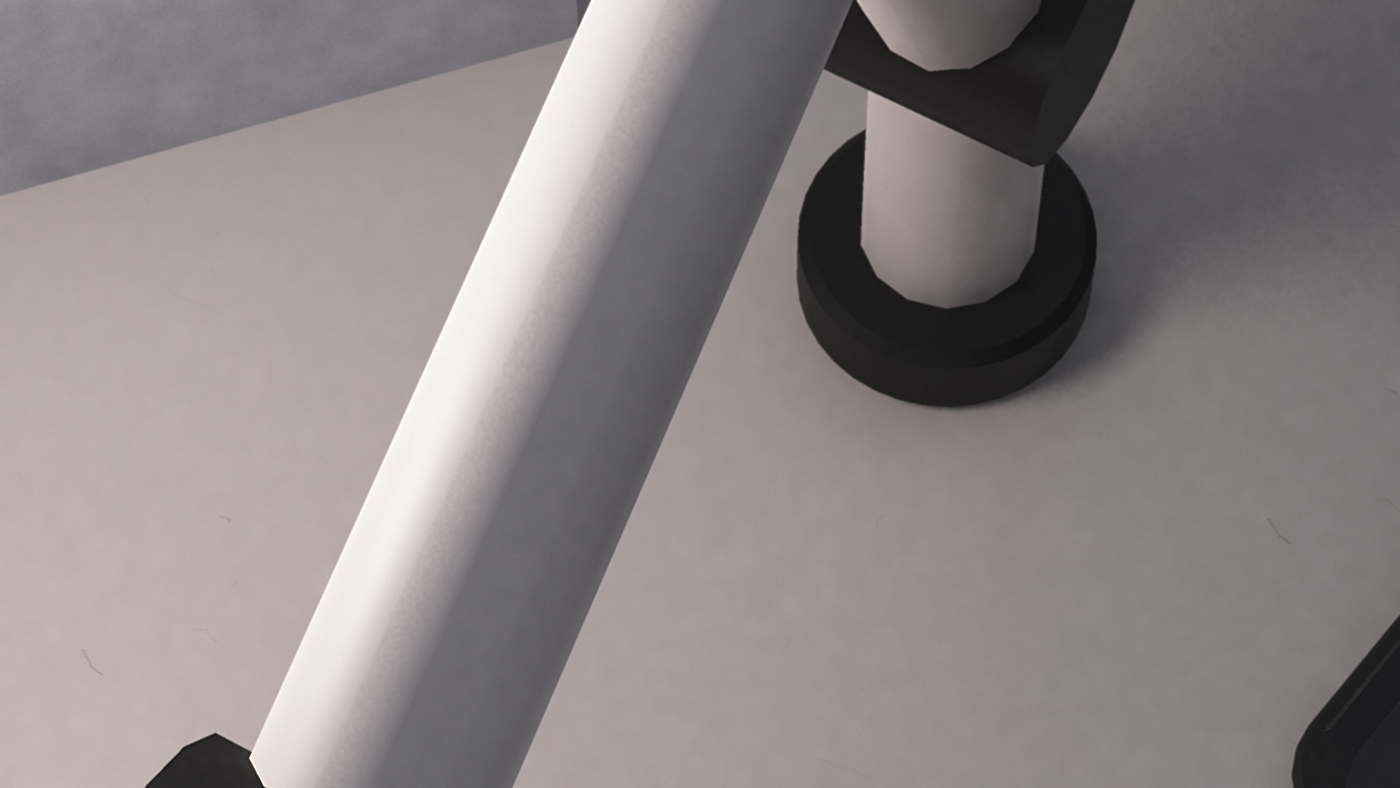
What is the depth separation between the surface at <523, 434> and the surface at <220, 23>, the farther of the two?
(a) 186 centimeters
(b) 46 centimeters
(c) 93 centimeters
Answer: (b) 46 centimeters
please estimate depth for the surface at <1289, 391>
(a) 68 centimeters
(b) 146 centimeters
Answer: (b) 146 centimeters
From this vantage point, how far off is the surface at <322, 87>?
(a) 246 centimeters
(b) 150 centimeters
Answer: (b) 150 centimeters
